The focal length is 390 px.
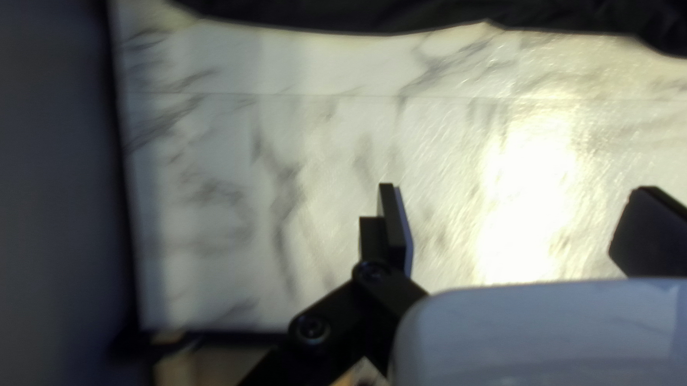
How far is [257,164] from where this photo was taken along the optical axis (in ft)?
1.579

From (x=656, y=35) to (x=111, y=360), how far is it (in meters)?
0.770

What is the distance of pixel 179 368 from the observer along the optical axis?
1.859 ft

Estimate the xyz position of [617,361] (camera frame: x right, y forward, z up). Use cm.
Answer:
(4.4, 6.3, -2.6)

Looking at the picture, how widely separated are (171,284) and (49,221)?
17.2cm

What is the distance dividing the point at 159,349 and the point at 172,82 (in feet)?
1.132

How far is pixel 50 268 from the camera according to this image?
0.399m

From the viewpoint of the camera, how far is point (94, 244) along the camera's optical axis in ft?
1.519

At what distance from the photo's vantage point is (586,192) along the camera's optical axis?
19.15 inches

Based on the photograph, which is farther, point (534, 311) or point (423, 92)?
point (423, 92)

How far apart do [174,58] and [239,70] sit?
0.251ft

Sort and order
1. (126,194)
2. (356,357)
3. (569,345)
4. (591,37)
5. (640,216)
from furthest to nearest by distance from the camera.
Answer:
(126,194)
(591,37)
(640,216)
(356,357)
(569,345)

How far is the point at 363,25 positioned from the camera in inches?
16.92

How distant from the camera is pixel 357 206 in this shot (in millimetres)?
495

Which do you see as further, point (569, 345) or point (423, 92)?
point (423, 92)

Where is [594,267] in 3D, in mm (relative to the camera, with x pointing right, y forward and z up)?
(332, 514, -87)

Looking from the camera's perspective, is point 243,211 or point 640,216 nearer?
point 640,216

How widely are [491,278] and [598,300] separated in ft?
1.566

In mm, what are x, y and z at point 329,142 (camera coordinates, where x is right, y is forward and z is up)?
(-20, 474, 74)

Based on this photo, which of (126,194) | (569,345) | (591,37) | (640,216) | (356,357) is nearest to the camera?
(569,345)

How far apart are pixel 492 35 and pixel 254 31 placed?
271 millimetres

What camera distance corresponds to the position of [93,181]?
45.0 cm

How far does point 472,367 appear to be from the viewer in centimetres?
6.4
